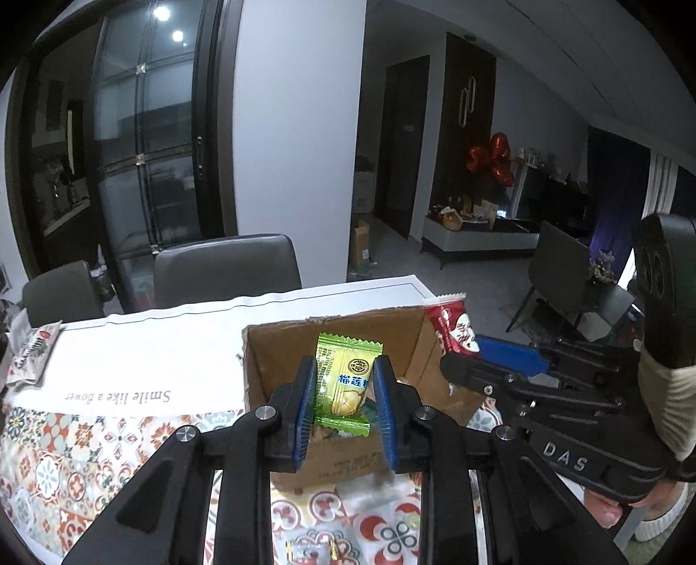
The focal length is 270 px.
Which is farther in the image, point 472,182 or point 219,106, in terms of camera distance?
point 472,182

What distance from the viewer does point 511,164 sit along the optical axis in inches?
88.90

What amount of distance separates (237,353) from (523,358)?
43.3cm

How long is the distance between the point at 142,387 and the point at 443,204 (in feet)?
8.65

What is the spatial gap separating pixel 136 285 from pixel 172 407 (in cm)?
137.9

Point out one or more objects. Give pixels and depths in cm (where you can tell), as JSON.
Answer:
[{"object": "table", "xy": [144, 347], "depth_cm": 41.6}, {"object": "small wrapped sweet", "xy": [312, 551]}, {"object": "green candy packet", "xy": [346, 382], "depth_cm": 11.6}]

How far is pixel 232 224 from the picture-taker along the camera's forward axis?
1.19m

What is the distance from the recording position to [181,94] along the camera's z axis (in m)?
0.81

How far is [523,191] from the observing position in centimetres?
248.9

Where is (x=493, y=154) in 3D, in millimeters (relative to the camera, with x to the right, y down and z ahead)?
(1480, -1412, 2094)

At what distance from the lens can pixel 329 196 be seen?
1285mm

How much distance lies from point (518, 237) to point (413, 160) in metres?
1.42

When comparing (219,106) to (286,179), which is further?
(286,179)

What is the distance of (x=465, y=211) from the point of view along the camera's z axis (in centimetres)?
235.4

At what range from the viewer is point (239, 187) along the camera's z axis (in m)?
1.10

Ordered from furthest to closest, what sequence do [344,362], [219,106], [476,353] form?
[219,106] > [476,353] > [344,362]

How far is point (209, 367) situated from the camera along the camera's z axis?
0.41m

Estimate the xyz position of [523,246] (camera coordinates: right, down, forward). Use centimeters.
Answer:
(206.6, -57.3, 256.3)
